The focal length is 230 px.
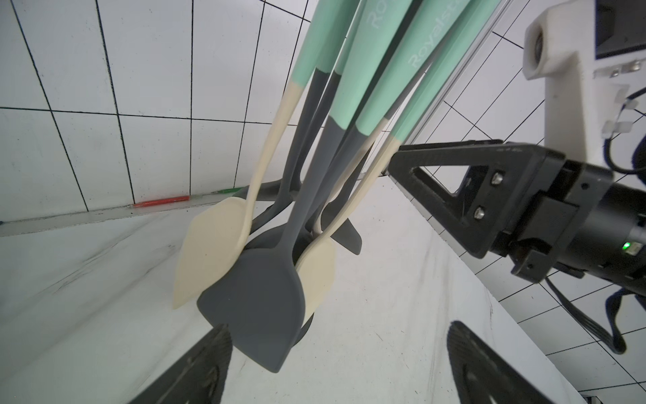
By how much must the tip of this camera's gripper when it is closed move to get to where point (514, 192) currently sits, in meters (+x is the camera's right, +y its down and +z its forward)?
(0.097, -0.056, 0.027)

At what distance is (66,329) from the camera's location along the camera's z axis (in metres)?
0.230

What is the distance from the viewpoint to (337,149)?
0.324 feet

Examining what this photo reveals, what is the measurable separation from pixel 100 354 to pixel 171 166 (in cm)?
24.4

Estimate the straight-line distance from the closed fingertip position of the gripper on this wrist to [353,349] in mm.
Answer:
293

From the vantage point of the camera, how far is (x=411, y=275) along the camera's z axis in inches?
19.60

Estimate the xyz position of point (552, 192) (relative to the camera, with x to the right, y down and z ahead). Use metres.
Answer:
(0.116, -0.005, 0.120)

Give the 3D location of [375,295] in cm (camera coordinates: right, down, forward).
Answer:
(7.8, 16.1, 42.4)

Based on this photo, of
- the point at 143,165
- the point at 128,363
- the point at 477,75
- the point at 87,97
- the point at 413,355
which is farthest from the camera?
the point at 477,75

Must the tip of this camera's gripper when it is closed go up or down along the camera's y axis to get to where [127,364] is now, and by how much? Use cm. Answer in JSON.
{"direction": "down", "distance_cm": 10.4}

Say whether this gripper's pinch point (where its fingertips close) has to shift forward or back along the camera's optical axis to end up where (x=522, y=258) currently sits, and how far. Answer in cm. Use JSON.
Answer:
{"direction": "forward", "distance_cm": 3.0}

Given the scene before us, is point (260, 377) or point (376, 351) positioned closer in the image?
point (260, 377)

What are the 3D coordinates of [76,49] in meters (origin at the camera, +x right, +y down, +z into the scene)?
(-0.261, -0.145, 0.230)

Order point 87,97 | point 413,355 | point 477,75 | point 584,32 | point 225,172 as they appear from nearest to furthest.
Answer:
point 584,32, point 87,97, point 413,355, point 225,172, point 477,75

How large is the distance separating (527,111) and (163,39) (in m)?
0.660

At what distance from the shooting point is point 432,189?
0.154 metres

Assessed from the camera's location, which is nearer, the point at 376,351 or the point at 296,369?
the point at 296,369

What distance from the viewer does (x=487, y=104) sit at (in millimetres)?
546

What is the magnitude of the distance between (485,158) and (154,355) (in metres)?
0.353

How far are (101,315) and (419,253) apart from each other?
1.838 ft

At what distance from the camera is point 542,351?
1.780ft

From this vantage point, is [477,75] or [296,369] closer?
[296,369]

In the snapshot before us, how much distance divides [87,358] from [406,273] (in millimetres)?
484

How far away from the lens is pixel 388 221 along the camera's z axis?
58.9cm

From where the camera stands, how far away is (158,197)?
389 millimetres

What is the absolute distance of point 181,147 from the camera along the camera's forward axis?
14.00 inches

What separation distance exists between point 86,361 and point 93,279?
0.083 meters
